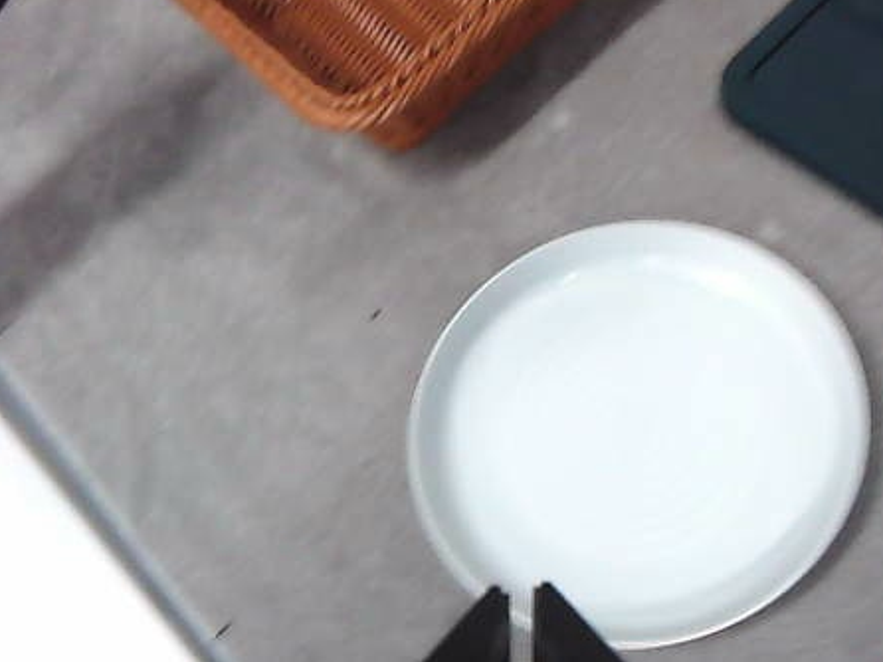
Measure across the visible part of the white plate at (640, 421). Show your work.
Real size ≈ 18.7 cm
Edges: (421, 376), (857, 486)
Apparent size = √((857 − 421)² + (486 − 376)²) = 450 px
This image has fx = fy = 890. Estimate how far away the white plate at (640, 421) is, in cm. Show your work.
Distance = focal length × real size / apparent size = 890 × 18.7 / 450 = 37.0 cm
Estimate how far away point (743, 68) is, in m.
0.436
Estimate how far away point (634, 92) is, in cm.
45.3
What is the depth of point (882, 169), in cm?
40.1
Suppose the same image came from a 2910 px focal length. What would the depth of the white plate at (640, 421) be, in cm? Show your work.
Distance = focal length × real size / apparent size = 2910 × 18.7 / 450 = 120.9 cm
